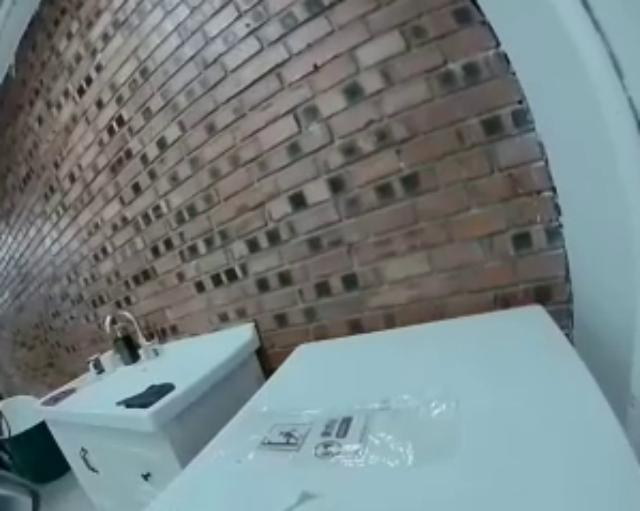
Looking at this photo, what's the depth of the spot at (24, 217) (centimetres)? 134.8 cm
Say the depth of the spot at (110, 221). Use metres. 1.137 m
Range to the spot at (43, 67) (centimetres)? 105.5 cm
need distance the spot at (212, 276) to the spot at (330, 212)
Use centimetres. 43.5 cm
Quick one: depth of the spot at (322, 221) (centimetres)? 89.3 cm
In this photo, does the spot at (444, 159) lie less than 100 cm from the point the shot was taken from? Yes
